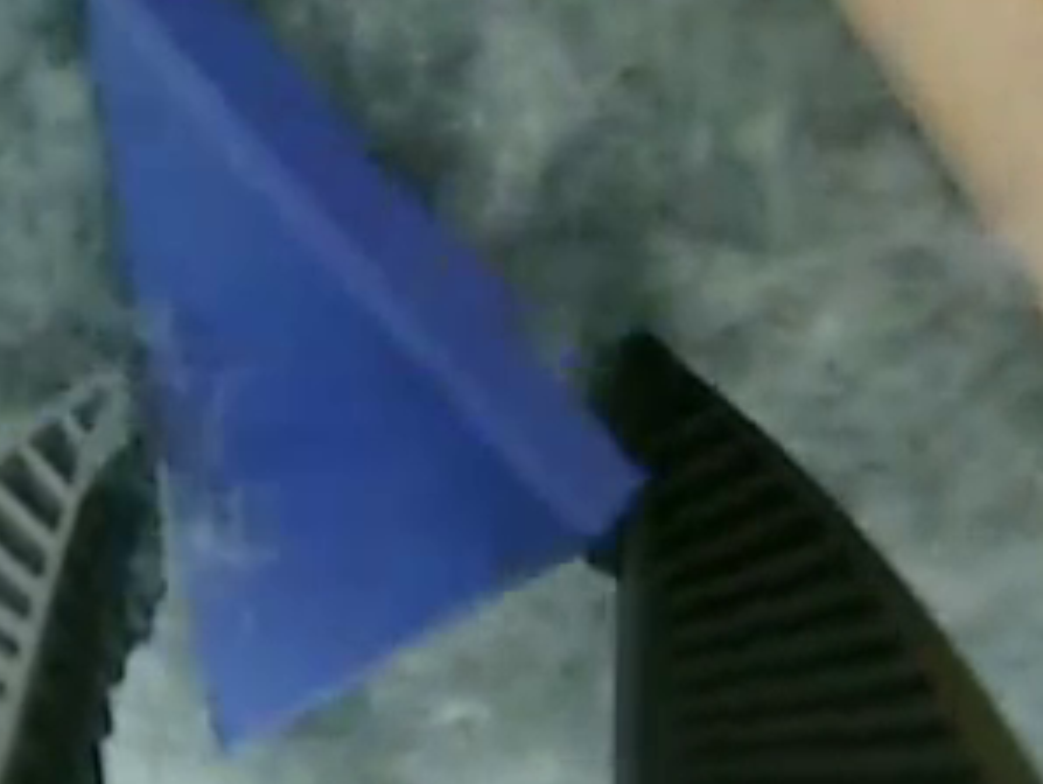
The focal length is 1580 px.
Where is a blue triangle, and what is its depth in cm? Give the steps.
Location: (379, 463)
Edge pixels: (87, 35), (439, 624)
Apparent size = √((439 − 87)² + (624 − 35)²) = 686 px
True size ≈ 4.7 cm
Depth = focal length × true size ÷ apparent size = 1580 × 4.7 ÷ 686 = 10.8 cm
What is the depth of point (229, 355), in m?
0.109
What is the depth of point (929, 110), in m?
0.099
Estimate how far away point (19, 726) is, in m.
0.089
